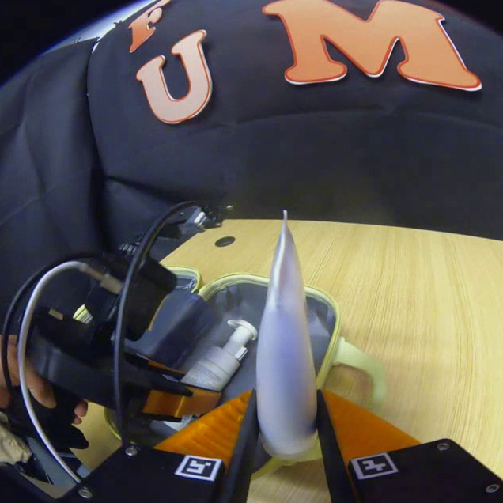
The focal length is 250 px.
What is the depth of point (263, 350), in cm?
11.8
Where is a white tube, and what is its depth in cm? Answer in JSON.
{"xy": [285, 366], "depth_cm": 11.2}
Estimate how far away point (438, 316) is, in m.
0.328
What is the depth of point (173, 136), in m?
0.518
